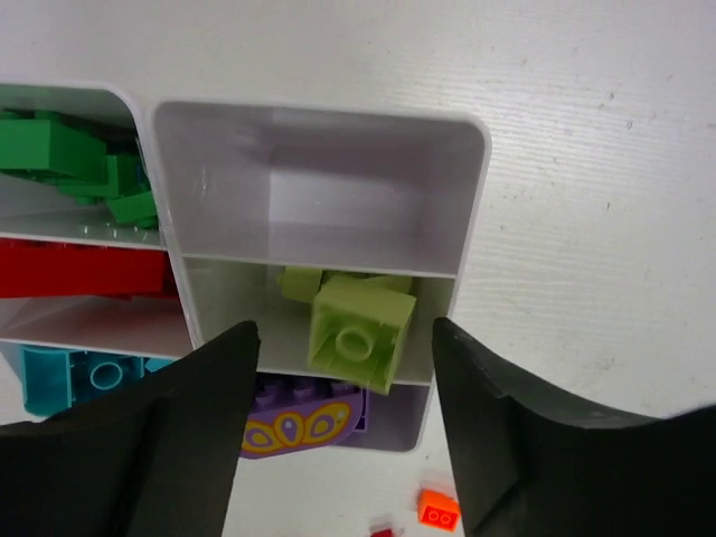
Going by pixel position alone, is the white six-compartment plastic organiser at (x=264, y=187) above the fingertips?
Yes.
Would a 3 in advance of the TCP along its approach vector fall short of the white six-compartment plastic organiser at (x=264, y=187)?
Yes.
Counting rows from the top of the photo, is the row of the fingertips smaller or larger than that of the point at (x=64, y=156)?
The row number is larger for the fingertips.
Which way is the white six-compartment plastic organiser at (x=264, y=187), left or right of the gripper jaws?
Easy: left.
